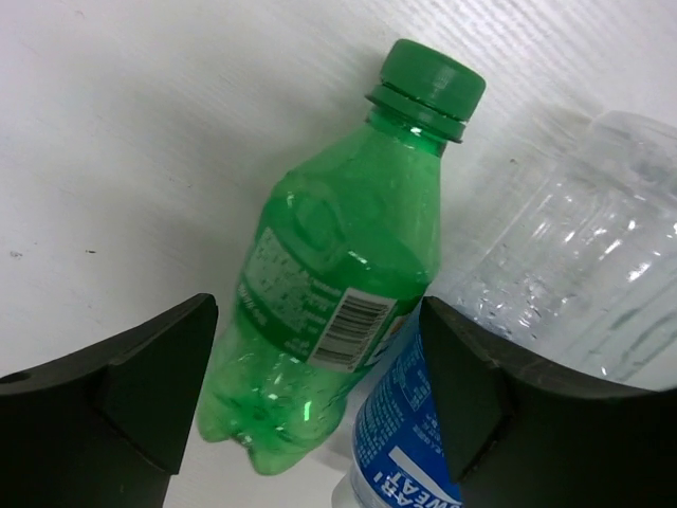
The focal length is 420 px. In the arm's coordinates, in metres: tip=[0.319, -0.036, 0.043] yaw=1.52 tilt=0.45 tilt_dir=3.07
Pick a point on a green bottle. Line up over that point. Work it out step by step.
Green bottle: pixel (342, 261)
Spot straight below the gripper: (315, 304)
Gap right in the image ≈ 0.010 m
Gap up in the image ≈ 0.029 m
Image right, in the arm's axes = (cos(yaw), sin(yaw)) = (cos(1.52), sin(1.52)) = (0.051, 0.999)
Image up, in the arm's axes = (-sin(yaw), cos(yaw)) = (-0.999, 0.051)
Move = gap right · image right + gap up · image up = 0.010 · (0.051, 0.999) + 0.029 · (-0.999, 0.051) = (-0.028, 0.011) m
Target = tip + move = (0.319, -0.036) + (-0.028, 0.011) = (0.291, -0.025) m
Length of the move = √((-0.028)² + 0.011²) = 0.030 m
Lined up already (within 0.02 m)? 0.030 ≥ 0.02, so no
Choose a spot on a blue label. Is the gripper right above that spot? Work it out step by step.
Blue label: pixel (396, 438)
Spot straight below the gripper: (315, 304)
Gap right in the image ≈ 0.031 m
Gap up in the image ≈ -0.054 m
Image right, in the arm's axes = (cos(yaw), sin(yaw)) = (cos(1.52), sin(1.52)) = (0.051, 0.999)
Image up, in the arm's axes = (-sin(yaw), cos(yaw)) = (-0.999, 0.051)
Move = gap right · image right + gap up · image up = 0.031 · (0.051, 0.999) + (-0.054) · (-0.999, 0.051) = (0.056, 0.028) m
Target = tip + move = (0.319, -0.036) + (0.056, 0.028) = (0.375, -0.008) m
Length of the move = √(0.056² + 0.028²) = 0.063 m
Lined up (within 0.02 m)? 0.063 ≥ 0.02, so no
